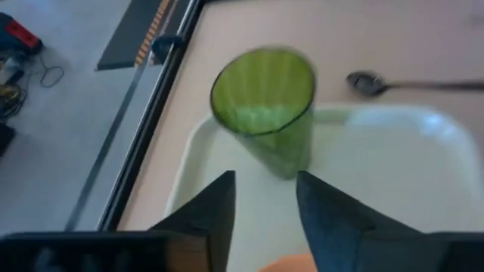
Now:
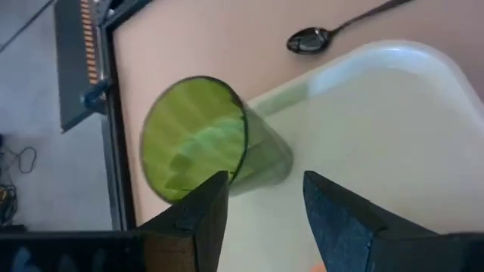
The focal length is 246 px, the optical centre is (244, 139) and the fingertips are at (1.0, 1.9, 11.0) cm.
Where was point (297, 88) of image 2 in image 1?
[341, 113]
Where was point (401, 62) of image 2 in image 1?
[436, 131]
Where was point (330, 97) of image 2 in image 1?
[364, 132]
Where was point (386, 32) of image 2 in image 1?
[435, 104]
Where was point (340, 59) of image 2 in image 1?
[388, 105]
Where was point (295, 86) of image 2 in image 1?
[340, 110]
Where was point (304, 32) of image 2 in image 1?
[366, 75]
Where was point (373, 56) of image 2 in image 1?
[416, 116]
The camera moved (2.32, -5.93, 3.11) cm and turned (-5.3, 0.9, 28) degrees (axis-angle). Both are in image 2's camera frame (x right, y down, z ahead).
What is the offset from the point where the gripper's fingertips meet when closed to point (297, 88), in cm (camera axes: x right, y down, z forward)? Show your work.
Match in image 1: (341, 113)
Lens distortion: small
Corrected for the turn = (341, 113) rotated by (5.3, -0.9, -28) degrees = (309, 48)
Disparity in y = 48 - 88 = -40 px
Pixels from centre = 48 - 139 = -91 px
Depth = (focal length * move down - pixels from centre * move ahead) / disparity = (246 * (-5.93) - (-91) * 3.11) / (-40) = (-1458.78 - (-283.01)) / (-40) = -1175.77 / (-40) = 29.4 cm
Right of the camera = (x - centre x) * depth / focal length = (297 - 244) * 29.4 / 246 = 6.3 cm
Down from the camera = (y - centre y) * depth / focal length = (88 - 139) * 29.4 / 246 = -6.1 cm
From the fingertips = (right, down, depth) - fingertips = (6.3, -6.1, 29.4) - (1.0, 1.9, 11.0) = (5.3, -8.0, 18.4) cm
Between the fingers? no
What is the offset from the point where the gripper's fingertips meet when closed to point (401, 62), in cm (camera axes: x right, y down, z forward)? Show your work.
Match in image 1: (436, 131)
Lens distortion: small
Corrected for the turn = (436, 131) rotated by (5.3, -0.9, -28) degrees = (403, 19)
Disparity in y = 19 - 62 = -43 px
Pixels from centre = 19 - 139 = -120 px
Depth = (focal length * move down - pixels from centre * move ahead) / disparity = (246 * (-5.93) - (-120) * 3.11) / (-43) = (-1458.78 - (-373.2)) / (-43) = -1085.58 / (-43) = 25.2 cm
Right of the camera ≈ 16.3 cm
Down from the camera ≈ -8.0 cm
From the fingertips = (right, down, depth) - fingertips = (16.3, -8.0, 25.2) - (1.0, 1.9, 11.0) = (15.3, -9.9, 14.2) cm
Between the fingers? no
